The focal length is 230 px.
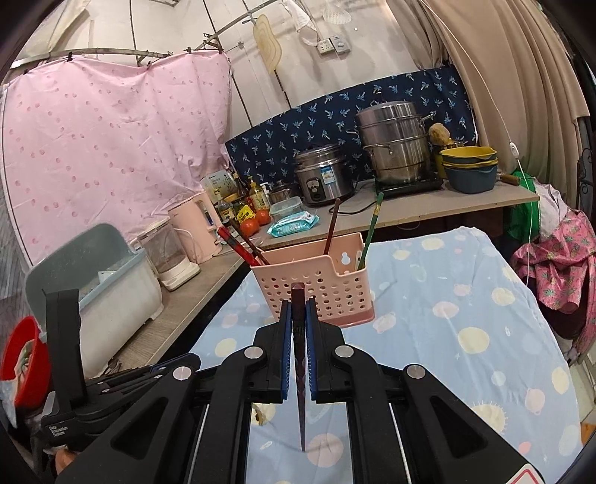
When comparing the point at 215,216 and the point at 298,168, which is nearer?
the point at 215,216

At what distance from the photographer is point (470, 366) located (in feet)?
0.721

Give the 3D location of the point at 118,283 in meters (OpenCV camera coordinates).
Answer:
(-0.440, 0.081, 0.431)

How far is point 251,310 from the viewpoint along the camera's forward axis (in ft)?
1.682

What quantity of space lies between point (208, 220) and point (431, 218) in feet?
2.606

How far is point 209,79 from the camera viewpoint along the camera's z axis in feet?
3.415

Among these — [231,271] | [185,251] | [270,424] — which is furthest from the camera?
[185,251]

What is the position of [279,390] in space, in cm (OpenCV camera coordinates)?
(-0.6, 4.3, 6.2)

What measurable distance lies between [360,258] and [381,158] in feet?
1.927

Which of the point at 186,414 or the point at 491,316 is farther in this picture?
the point at 491,316

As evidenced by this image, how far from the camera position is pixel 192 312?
1.709 feet

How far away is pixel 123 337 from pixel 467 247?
88.3cm

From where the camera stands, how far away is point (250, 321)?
0.478 meters

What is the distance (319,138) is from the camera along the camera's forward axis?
1.157 meters

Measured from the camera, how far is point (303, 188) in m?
1.041

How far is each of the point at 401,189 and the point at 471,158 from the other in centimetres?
31.1

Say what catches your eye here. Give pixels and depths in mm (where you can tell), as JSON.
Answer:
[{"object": "dark red chopstick", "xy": [300, 372]}, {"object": "pink perforated holder", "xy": [320, 287], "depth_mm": 367}]

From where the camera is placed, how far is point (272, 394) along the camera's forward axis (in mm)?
63
